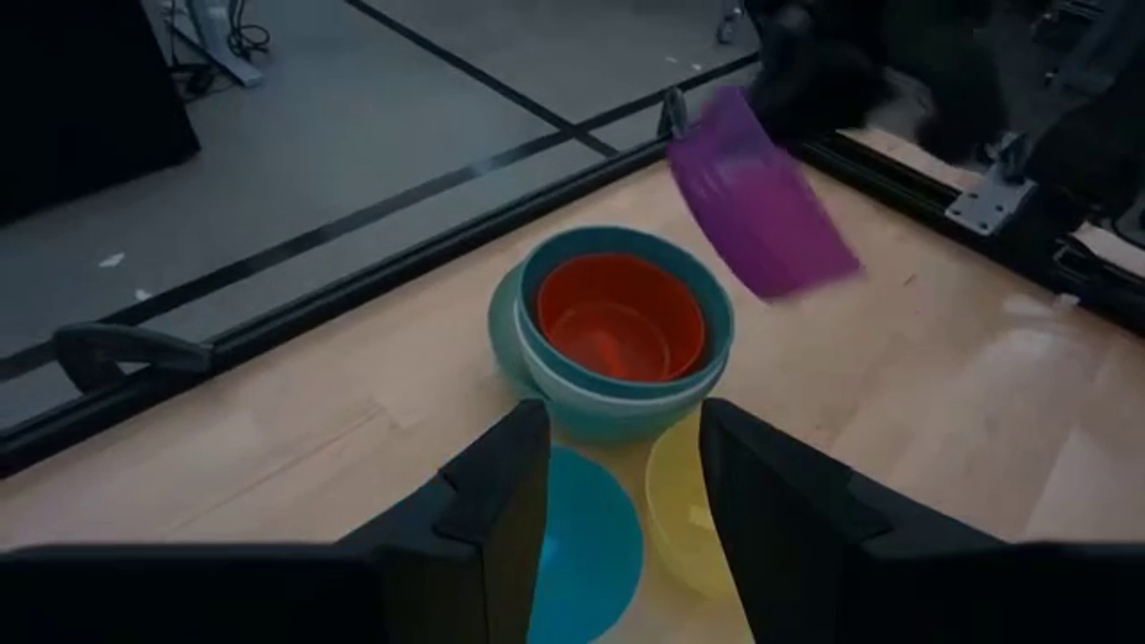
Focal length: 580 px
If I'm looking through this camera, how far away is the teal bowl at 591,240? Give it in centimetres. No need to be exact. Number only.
43

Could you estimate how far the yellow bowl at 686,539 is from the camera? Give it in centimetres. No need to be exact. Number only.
38

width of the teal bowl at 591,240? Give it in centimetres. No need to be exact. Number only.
15

